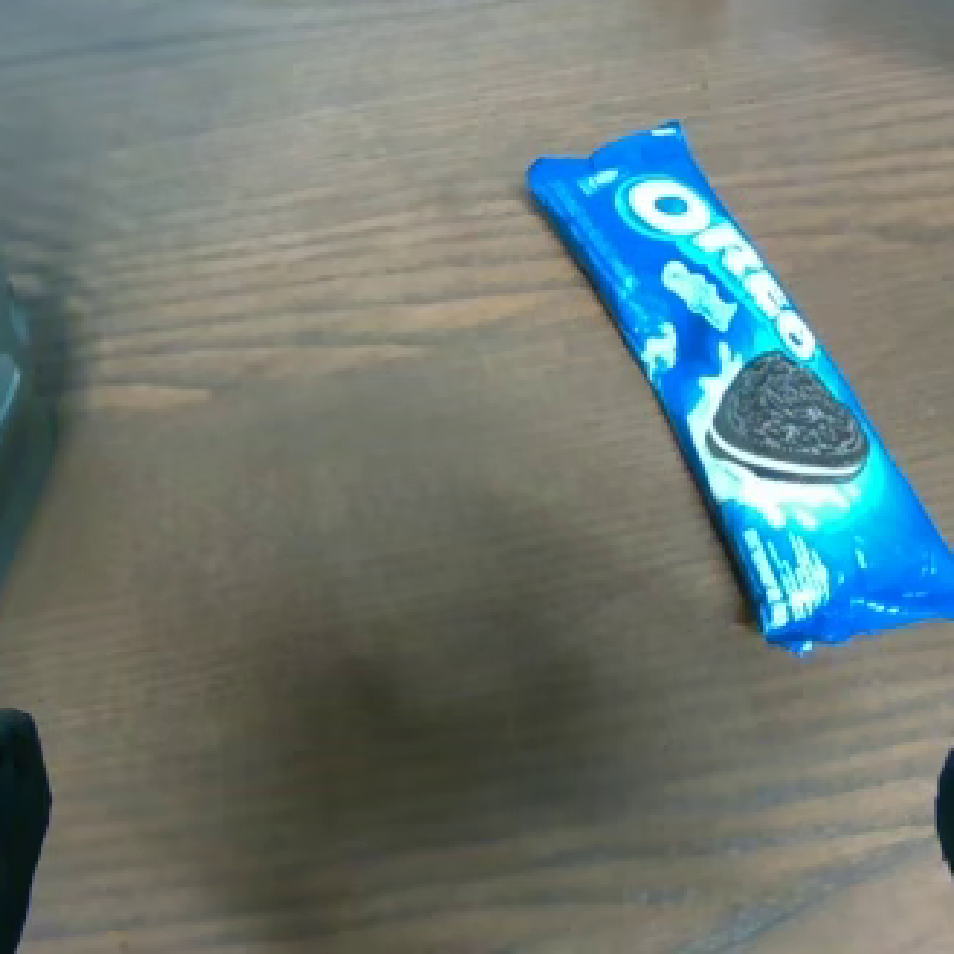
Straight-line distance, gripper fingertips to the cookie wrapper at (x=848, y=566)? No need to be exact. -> 174 mm
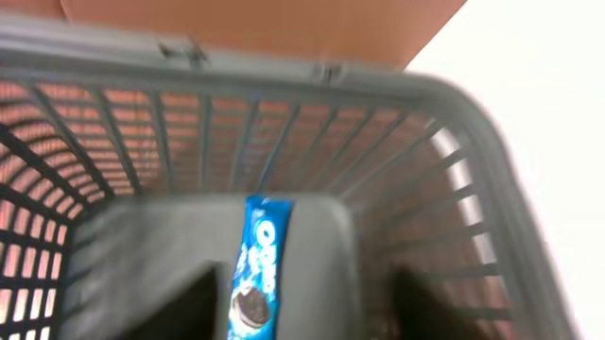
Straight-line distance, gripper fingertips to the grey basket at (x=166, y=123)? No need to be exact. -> 210 mm
